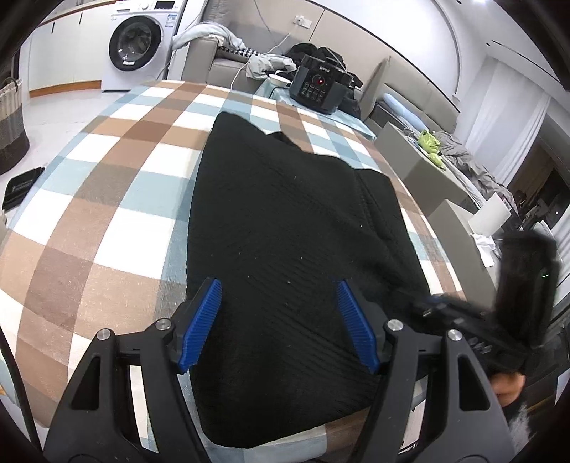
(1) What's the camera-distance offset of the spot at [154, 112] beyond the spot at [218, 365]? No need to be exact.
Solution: Close to 8 inches.
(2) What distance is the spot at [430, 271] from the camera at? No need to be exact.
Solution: Depth: 13 inches.
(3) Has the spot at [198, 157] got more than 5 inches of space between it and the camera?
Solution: Yes
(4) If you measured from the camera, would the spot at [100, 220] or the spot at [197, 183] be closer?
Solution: The spot at [100, 220] is closer.
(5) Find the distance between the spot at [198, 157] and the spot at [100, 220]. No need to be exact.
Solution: It's about 7 inches.
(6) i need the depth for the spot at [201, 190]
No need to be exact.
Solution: Somewhere near 9 inches.
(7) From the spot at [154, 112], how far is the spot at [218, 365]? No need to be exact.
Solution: It comes to 17 inches.
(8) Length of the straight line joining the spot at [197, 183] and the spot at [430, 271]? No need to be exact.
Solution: Roughly 16 inches.
